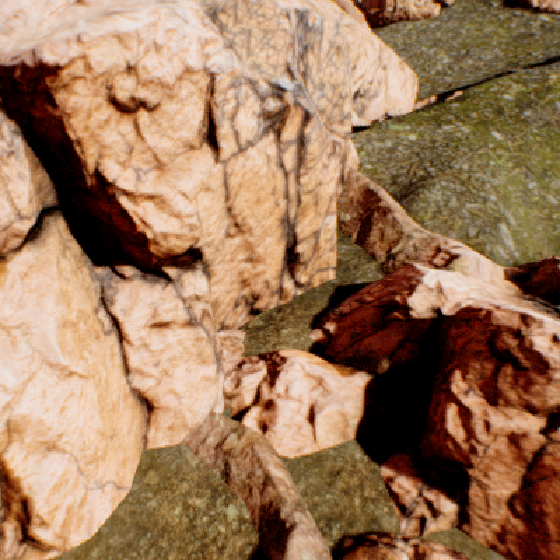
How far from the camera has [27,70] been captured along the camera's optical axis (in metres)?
14.2

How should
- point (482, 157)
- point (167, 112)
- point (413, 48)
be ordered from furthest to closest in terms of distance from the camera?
1. point (413, 48)
2. point (482, 157)
3. point (167, 112)

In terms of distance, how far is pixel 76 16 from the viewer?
60.2 feet

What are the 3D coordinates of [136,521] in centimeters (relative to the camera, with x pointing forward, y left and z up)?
(1508, 519, -874)

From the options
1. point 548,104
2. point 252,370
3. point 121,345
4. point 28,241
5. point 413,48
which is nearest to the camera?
point 28,241

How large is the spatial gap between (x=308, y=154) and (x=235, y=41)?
5902 millimetres

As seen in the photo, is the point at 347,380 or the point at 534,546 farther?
the point at 347,380

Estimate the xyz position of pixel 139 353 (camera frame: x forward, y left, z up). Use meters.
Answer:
(18.10, 5.99, -3.13)

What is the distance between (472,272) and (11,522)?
26681mm

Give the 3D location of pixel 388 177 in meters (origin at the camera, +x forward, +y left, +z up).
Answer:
(37.82, -8.23, 8.01)

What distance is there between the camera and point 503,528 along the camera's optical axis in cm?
1691

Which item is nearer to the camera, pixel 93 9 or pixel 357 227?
pixel 93 9

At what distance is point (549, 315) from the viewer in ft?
85.4

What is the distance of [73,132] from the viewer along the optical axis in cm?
1521

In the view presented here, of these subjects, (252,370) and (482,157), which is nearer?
(252,370)

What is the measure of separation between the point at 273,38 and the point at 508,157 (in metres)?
27.6

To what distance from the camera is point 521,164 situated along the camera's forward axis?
40863 mm

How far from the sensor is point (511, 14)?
74.2 meters

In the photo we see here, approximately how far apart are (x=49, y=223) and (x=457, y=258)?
907 inches

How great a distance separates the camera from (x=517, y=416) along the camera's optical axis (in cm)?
1792

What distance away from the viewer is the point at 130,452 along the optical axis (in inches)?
661

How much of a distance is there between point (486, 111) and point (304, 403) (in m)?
37.4

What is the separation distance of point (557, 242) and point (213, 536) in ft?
106
